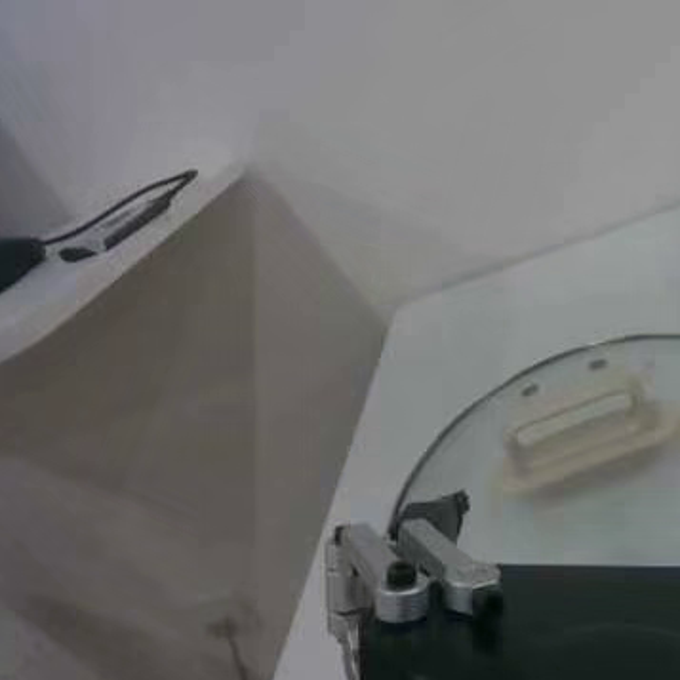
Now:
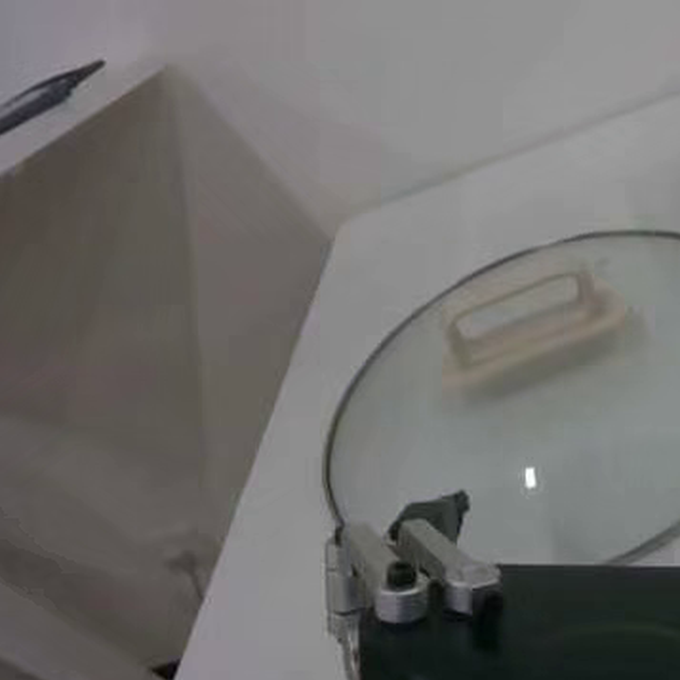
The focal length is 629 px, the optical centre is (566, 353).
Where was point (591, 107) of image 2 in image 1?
[637, 204]
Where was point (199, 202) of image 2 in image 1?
[266, 288]
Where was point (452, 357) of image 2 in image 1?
[511, 462]
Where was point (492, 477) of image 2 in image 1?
hidden
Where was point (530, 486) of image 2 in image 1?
hidden
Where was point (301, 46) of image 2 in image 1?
[370, 151]
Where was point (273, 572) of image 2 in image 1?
[335, 671]
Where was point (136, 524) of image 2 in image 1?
[182, 588]
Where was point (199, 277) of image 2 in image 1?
[261, 355]
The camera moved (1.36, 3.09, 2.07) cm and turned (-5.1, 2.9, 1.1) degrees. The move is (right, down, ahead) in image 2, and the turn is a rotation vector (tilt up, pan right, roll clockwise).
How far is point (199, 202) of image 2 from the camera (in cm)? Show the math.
Same point in image 1: (266, 288)
Lens distortion: small
Corrected for the turn = (266, 288) rotated by (5.1, -2.9, -1.1) degrees = (220, 235)
Shift in y = 235 - 202 = 33 px
Pixels from centre = 235 - 353 = -118 px
Depth = (focal length · move down - pixels from centre · move ahead) / shift = (629 · 3.09 - (-118) · 2.07) / 33 = (1943.61 - (-244.26)) / 33 = 2187.87 / 33 = 66.3 cm
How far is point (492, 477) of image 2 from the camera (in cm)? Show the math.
Same point in image 1: hidden, so can't triangulate
Depth by eye ≈ 32.9 cm
